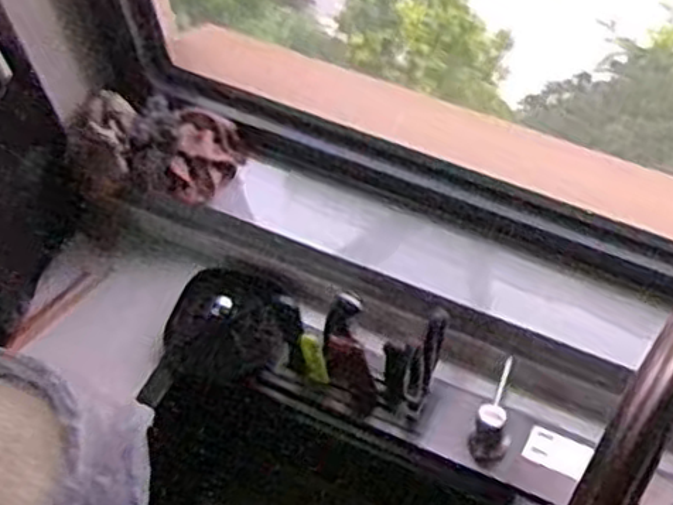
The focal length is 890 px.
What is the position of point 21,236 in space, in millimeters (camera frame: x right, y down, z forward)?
(-322, -14, 959)

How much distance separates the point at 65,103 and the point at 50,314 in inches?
8.75

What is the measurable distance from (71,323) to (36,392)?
118 mm

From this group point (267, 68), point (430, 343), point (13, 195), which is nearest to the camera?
point (430, 343)

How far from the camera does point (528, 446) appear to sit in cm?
83.5

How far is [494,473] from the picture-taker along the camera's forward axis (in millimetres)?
839

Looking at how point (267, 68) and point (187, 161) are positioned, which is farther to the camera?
point (267, 68)

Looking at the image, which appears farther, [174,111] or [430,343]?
[174,111]

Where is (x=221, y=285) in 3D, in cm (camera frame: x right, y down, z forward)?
(-11.6, 3.5, 92.9)

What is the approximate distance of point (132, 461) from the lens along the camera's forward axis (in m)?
0.830

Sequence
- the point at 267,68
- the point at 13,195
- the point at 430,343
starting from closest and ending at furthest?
the point at 430,343
the point at 13,195
the point at 267,68

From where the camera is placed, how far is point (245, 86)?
1.073 metres

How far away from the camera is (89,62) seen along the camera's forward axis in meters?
0.971

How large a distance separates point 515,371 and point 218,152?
38.0 centimetres

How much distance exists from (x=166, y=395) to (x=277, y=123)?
38.1cm

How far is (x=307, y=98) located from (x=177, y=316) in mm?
343

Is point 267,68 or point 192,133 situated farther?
point 267,68

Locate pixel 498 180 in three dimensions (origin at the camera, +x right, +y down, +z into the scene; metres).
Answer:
(0.227, -0.099, 1.235)

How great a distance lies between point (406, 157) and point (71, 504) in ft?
2.132

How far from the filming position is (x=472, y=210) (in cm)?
127.1

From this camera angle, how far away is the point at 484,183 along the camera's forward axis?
4.087ft

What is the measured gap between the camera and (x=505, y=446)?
83.4cm

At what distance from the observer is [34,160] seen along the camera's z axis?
92.9cm
